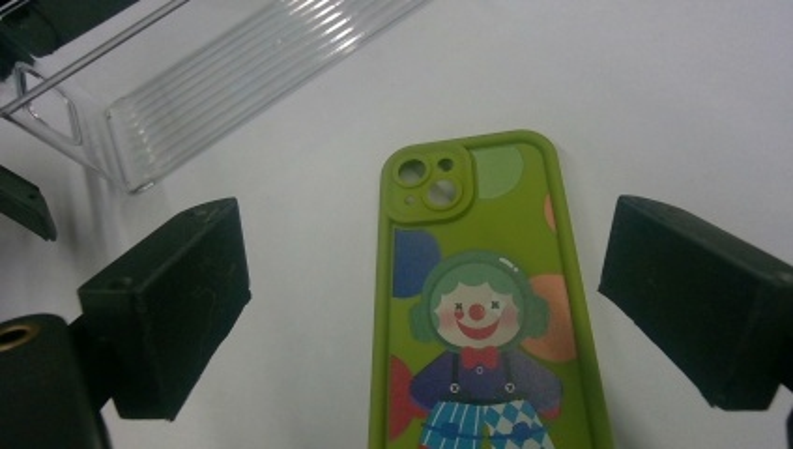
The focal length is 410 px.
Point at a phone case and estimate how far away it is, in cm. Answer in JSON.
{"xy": [485, 378], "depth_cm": 13.6}
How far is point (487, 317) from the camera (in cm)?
14.5
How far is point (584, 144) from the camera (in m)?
0.179
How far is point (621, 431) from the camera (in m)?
0.129
